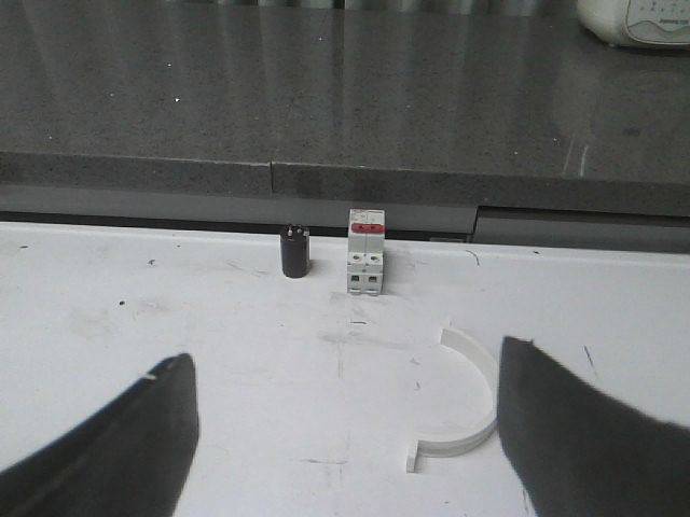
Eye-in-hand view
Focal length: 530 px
Question: Need the closer of the surface at [478, 235] and the surface at [82, 306] to the camera.
A: the surface at [82, 306]
B: the surface at [478, 235]
Answer: A: the surface at [82, 306]

Question: Of the two, the surface at [70, 357] and the surface at [108, 215], which one is farther back?
A: the surface at [108, 215]
B: the surface at [70, 357]
Answer: A: the surface at [108, 215]

Question: Find the distance between the surface at [387, 279] and the camera.
A: 55.5 cm
B: 95.8 cm
Answer: A: 55.5 cm

Question: Next: the surface at [216, 68] or the surface at [171, 159], which is closer to the camera?
A: the surface at [216, 68]
B: the surface at [171, 159]
Answer: B: the surface at [171, 159]

